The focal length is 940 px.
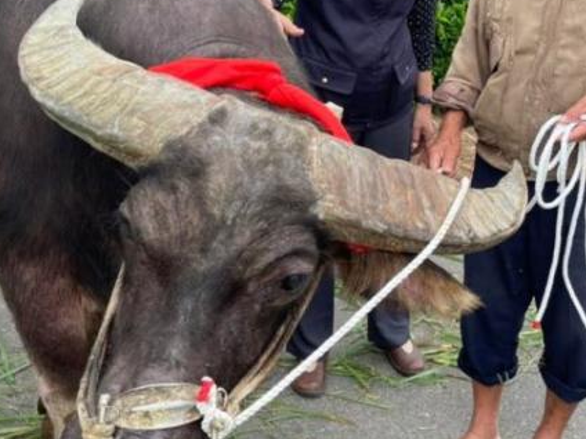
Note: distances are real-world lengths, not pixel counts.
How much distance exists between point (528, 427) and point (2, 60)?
2186mm

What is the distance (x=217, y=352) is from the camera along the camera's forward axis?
1.94m

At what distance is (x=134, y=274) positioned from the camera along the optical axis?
2013 millimetres

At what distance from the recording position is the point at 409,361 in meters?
3.71

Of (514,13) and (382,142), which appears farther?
(382,142)

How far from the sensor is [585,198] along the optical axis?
8.92 ft

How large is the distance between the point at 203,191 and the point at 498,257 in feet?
4.32

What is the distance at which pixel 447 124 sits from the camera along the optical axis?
2.94 metres

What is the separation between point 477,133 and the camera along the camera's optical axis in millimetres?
2863

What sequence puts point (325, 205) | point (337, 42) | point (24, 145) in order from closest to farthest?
point (325, 205) < point (24, 145) < point (337, 42)

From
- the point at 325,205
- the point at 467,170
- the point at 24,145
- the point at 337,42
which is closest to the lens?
the point at 325,205

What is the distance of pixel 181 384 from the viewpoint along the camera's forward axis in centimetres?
189

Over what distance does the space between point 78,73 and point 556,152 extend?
4.34 feet

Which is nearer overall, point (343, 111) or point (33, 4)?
point (33, 4)

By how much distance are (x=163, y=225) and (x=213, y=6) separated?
791mm

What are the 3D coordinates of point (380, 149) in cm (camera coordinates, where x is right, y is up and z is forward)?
(32, 26, 347)

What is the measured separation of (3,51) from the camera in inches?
103

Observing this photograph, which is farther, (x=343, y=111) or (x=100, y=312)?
(x=343, y=111)

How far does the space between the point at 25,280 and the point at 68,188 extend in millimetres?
314

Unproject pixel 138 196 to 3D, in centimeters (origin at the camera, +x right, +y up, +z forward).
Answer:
(-31, 5, 193)

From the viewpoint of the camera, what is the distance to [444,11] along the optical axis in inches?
245

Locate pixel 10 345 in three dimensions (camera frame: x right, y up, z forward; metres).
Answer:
(-1.09, -0.48, 3.80)

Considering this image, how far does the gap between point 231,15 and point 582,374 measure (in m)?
1.51
